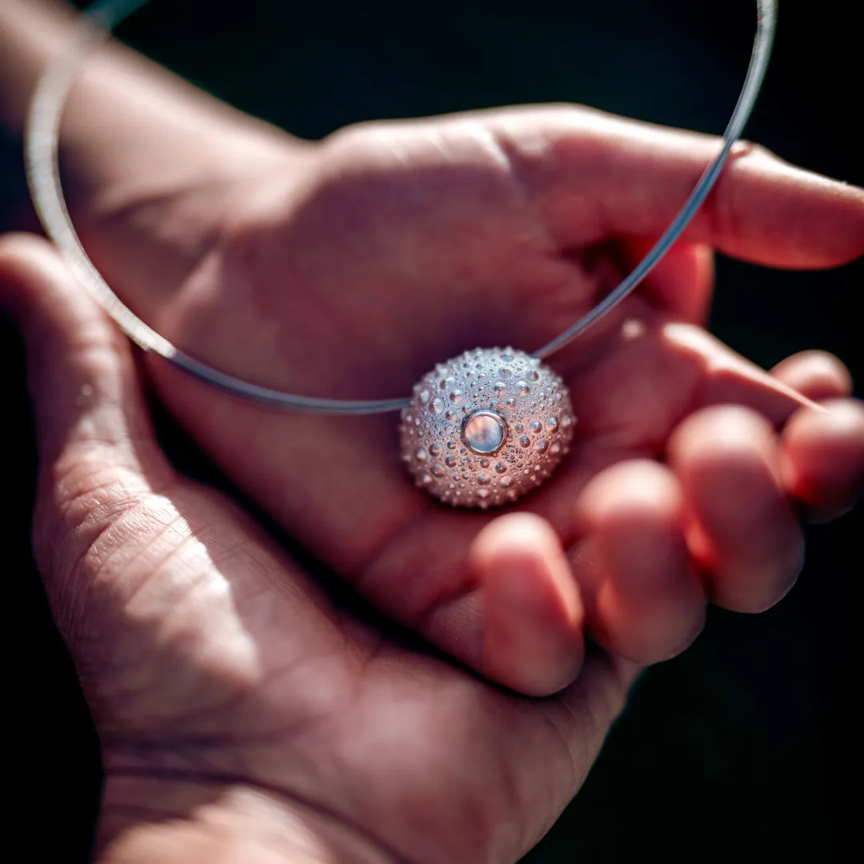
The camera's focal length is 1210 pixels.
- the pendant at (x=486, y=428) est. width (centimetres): 2.1
